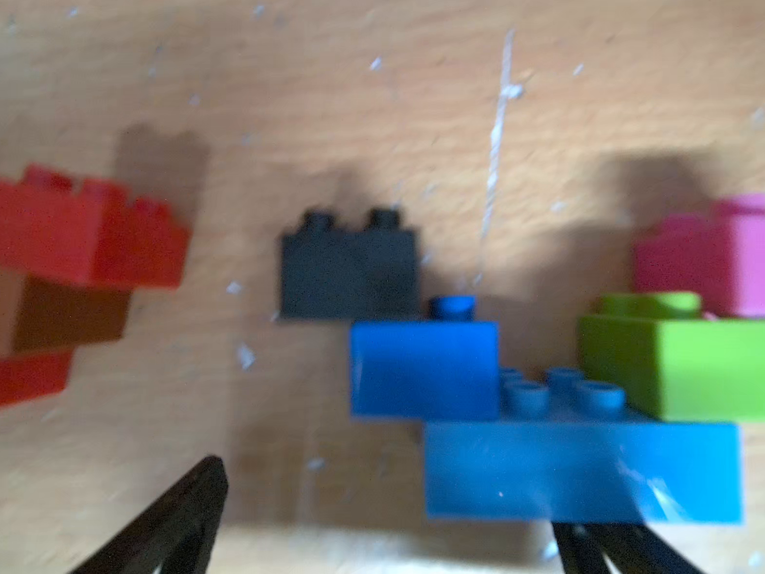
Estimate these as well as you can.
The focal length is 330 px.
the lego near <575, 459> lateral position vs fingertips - Right 40 mm
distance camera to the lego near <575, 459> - 66 mm
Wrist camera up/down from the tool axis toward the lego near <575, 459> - Up
